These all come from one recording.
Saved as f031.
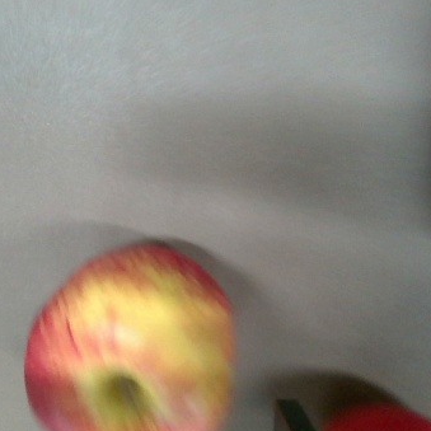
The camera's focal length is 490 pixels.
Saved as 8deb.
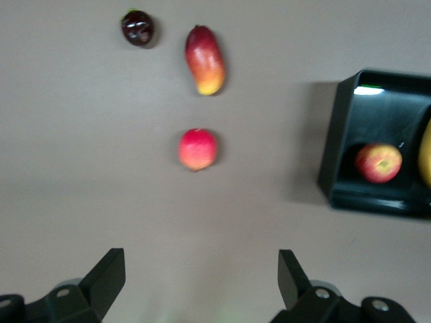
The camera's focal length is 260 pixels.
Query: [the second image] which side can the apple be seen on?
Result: right
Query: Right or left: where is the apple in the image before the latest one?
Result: left
